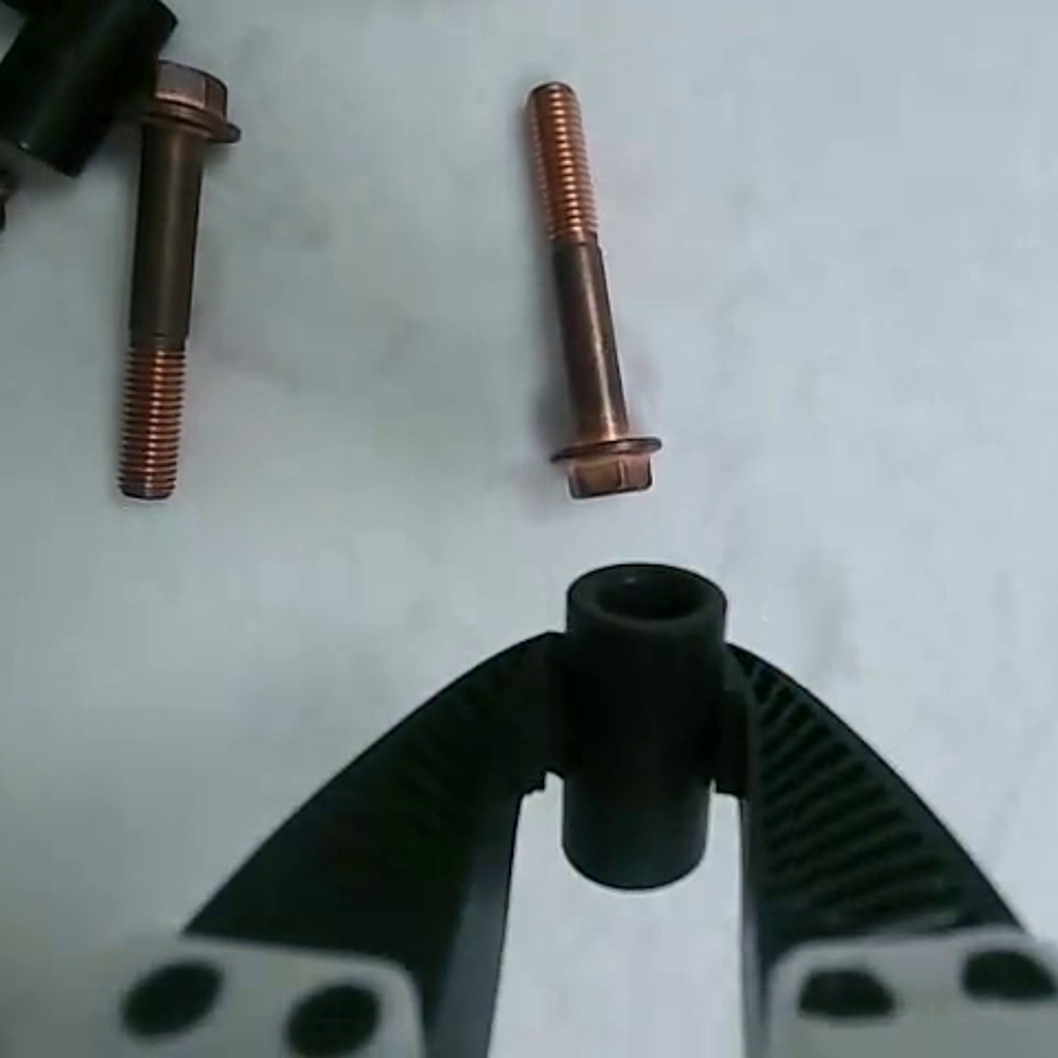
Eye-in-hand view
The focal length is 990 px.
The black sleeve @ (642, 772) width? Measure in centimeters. 2.1 centimeters
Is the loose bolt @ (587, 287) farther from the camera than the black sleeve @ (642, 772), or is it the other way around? The loose bolt
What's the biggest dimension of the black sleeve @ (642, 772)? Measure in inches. 1.7 inches
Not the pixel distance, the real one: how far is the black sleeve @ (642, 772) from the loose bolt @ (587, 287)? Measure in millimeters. 93 millimeters
